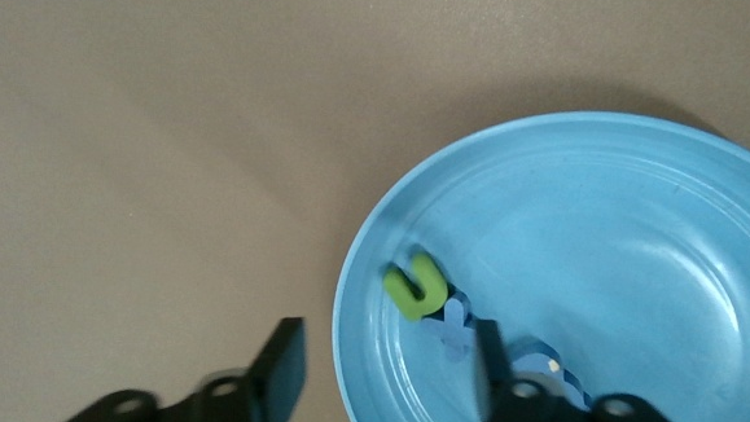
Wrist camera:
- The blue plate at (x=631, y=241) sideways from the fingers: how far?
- Right by 3.6 in.
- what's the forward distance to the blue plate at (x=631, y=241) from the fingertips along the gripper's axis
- 1.2 in.
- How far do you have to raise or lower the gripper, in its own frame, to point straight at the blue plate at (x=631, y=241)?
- Up by 1.3 in.
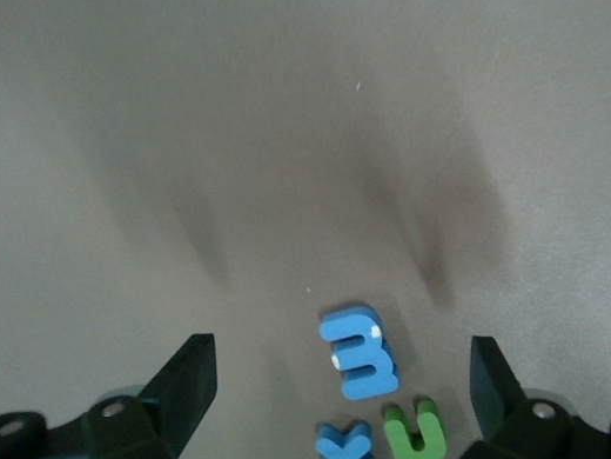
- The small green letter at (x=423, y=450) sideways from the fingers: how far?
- Right by 1.3 in.
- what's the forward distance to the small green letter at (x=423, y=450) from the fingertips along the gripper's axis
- 0.8 in.
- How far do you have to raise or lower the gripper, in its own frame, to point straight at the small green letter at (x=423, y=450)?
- Down by 1.9 in.
